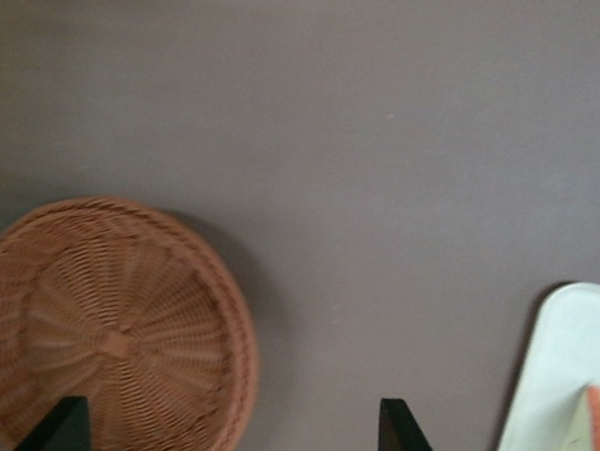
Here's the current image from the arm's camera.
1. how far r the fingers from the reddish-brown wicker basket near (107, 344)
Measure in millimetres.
366 millimetres
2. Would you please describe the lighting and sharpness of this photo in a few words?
Dim, soft lighting; slightly blurry and grainy.
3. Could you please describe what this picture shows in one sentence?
A round reddish-brown wicker basket sits on a plain grey surface, with part of a white, round-cornered item holding a pale and orange-red object at the lower right and dark gripper tips at the bottom edge.
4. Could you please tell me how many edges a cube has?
A cube has twelve edges.
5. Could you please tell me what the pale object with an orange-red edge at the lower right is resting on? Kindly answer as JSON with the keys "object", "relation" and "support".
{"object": "pale object with an orange-red edge", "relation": "on", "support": "white surface with a rounded corner"}
